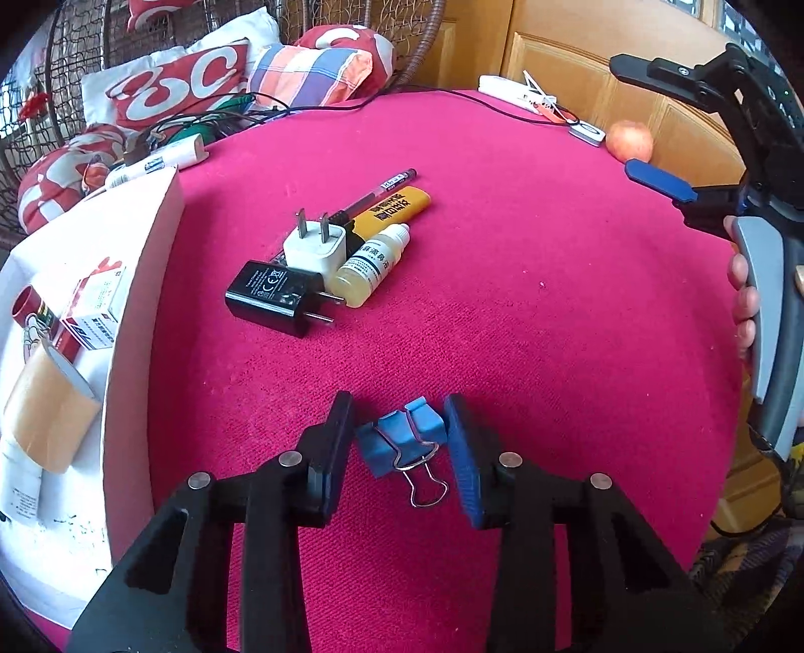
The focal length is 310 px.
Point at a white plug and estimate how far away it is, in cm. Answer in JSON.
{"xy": [316, 246], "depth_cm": 14.1}
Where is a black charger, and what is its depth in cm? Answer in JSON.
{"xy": [274, 297], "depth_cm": 13.2}
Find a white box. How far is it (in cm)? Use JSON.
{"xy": [146, 281], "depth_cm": 12.7}
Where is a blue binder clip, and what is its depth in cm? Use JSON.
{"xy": [402, 440], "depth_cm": 11.0}
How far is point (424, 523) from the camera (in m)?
0.10
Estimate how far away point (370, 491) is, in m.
0.11
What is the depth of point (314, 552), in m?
0.09
